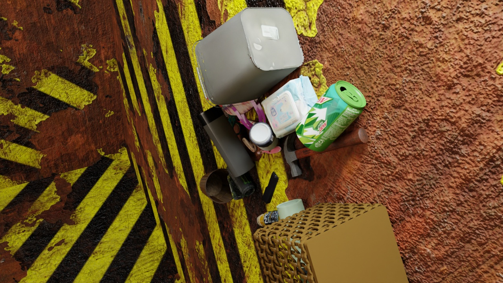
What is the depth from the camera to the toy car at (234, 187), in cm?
136.2
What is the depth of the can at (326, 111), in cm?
75.8
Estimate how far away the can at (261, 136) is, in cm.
101.9
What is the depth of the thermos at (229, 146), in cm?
120.6
